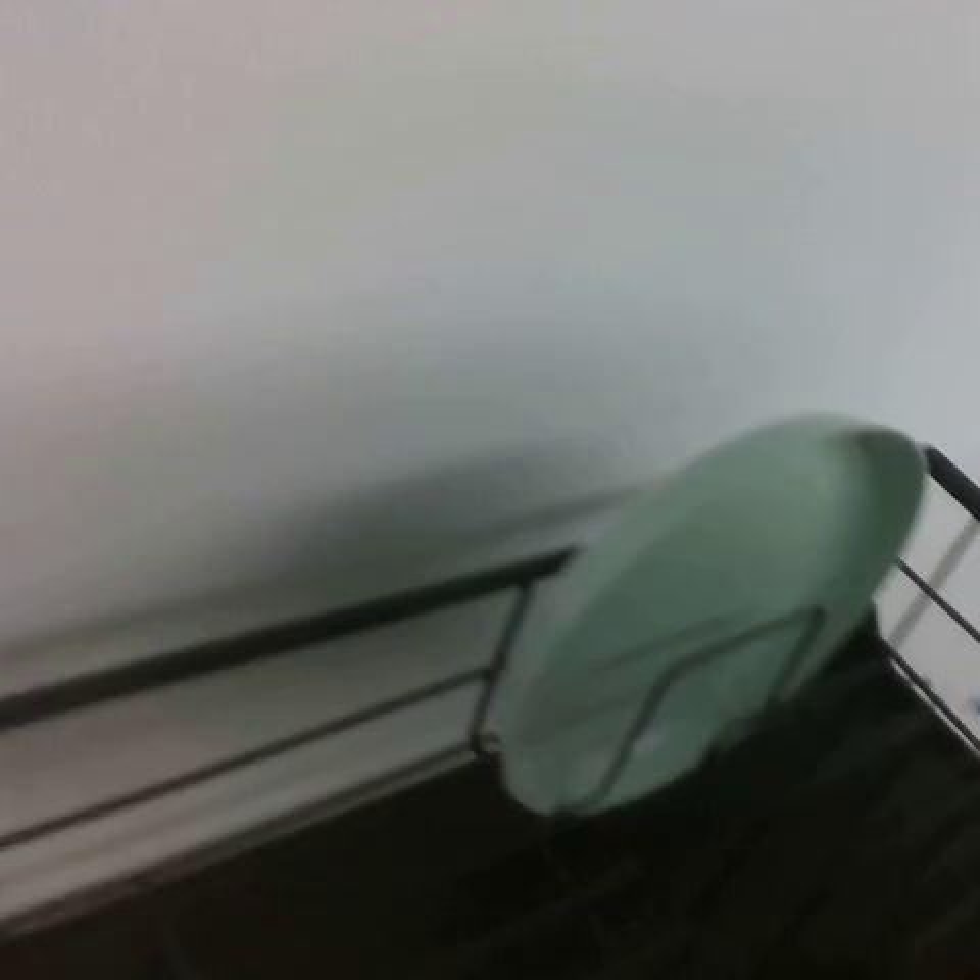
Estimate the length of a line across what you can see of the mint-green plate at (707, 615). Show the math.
True size ≈ 18.8 cm
Opposite edges: (499, 760), (915, 443)
Size in pixels = sqrt((915 - 499)^2 + (760 - 443)^2) = 523 px
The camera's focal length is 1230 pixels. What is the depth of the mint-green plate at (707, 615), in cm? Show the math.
Depth = focal length * true size / size in pixels = 1230 * 18.8 / 523 = 44.2 cm
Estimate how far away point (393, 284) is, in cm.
37.1
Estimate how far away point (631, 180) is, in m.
0.400
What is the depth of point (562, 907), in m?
0.463
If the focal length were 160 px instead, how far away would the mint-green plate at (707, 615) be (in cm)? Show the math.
Depth = focal length * true size / size in pixels = 160 * 18.8 / 523 = 5.8 cm
